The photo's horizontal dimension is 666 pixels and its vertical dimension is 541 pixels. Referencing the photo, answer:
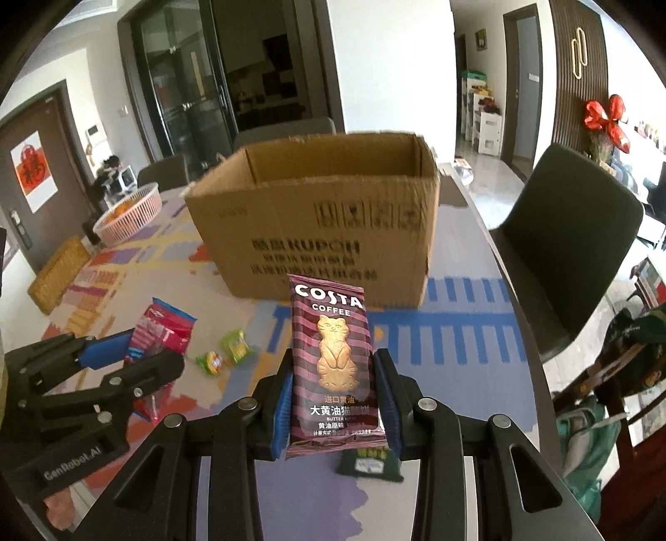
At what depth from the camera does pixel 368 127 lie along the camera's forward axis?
116.8 centimetres

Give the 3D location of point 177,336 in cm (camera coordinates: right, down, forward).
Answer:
(-9.3, 2.9, 12.7)

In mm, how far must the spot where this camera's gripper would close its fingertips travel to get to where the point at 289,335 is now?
149

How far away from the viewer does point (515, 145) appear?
2.372 m

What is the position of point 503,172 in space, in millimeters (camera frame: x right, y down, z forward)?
(1915, -1316, 2275)

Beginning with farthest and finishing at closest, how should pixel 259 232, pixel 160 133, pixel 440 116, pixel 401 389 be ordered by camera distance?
pixel 160 133 → pixel 440 116 → pixel 259 232 → pixel 401 389

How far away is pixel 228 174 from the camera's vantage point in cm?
27.6

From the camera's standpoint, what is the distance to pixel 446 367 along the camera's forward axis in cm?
21.9

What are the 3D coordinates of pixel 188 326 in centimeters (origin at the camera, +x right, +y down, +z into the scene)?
(-8.9, 2.4, 13.4)

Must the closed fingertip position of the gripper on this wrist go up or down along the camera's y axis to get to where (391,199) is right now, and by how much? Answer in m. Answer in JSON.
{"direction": "up", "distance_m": 0.100}

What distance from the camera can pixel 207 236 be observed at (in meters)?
0.239

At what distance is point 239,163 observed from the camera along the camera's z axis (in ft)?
0.968

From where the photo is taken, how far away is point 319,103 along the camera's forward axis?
4.085 feet

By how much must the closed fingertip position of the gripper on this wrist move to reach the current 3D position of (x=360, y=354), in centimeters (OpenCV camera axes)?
(1.0, -0.5, -1.4)

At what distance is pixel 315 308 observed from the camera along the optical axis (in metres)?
0.122

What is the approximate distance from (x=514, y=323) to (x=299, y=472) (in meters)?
0.263

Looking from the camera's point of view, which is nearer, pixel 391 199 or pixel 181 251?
pixel 391 199

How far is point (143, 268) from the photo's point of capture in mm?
408

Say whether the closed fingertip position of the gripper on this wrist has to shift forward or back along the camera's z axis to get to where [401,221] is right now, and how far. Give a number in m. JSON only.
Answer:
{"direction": "forward", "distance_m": 0.059}

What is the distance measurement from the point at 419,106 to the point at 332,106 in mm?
451

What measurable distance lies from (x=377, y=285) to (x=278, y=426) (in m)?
0.194

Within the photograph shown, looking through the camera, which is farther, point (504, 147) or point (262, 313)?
point (504, 147)

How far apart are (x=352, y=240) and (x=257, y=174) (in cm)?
21.1

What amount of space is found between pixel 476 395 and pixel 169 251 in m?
0.545

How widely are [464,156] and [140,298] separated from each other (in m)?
3.395

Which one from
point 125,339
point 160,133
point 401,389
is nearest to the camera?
point 401,389

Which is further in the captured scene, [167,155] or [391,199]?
[167,155]
